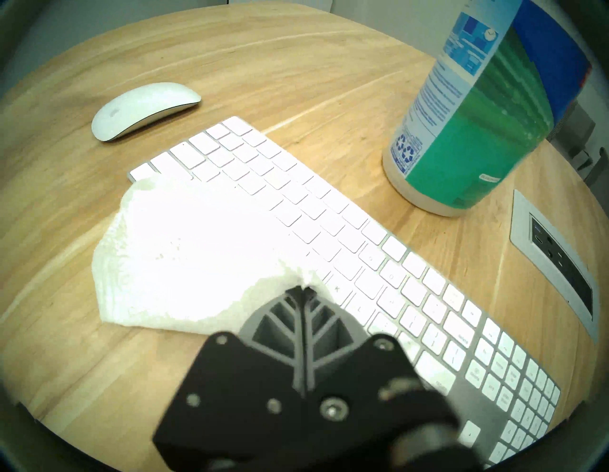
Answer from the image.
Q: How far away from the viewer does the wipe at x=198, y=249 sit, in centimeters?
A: 13.3cm
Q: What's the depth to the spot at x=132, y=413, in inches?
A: 3.7in
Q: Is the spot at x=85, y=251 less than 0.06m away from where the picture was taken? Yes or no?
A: no
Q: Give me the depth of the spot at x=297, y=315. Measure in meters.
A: 0.089m
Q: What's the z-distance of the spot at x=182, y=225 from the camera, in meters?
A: 0.136m
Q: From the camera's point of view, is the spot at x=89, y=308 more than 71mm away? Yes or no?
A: yes
